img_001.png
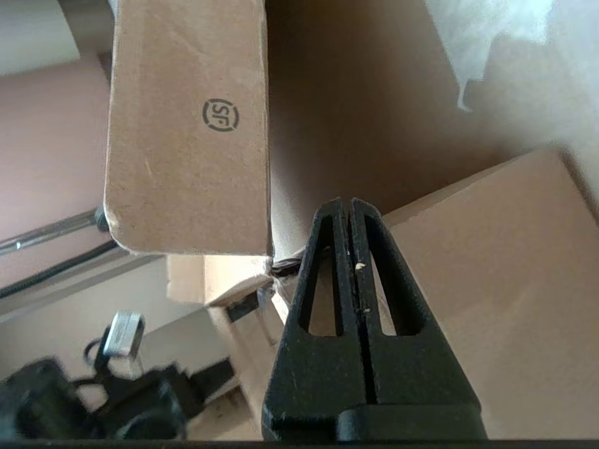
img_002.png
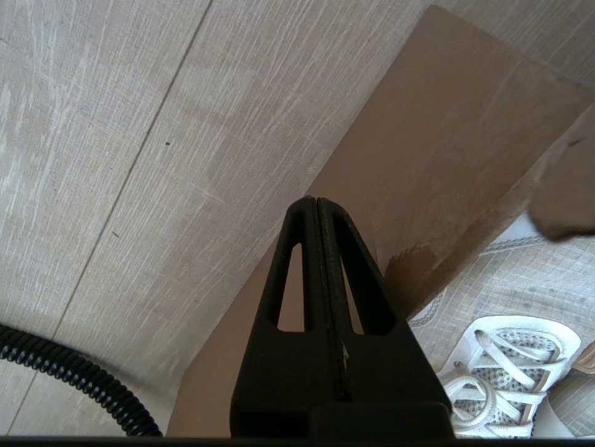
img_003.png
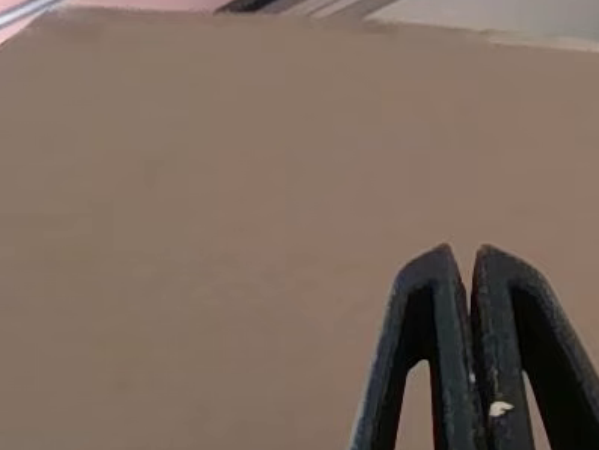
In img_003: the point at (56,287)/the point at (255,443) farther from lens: The point at (56,287).
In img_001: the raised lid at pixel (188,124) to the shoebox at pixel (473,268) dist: 4.3 inches.
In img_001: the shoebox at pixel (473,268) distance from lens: 5.7 inches.
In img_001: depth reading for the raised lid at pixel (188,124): 5.0 inches.
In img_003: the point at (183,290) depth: 7.5 inches.
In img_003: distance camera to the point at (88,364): 6.8 inches.
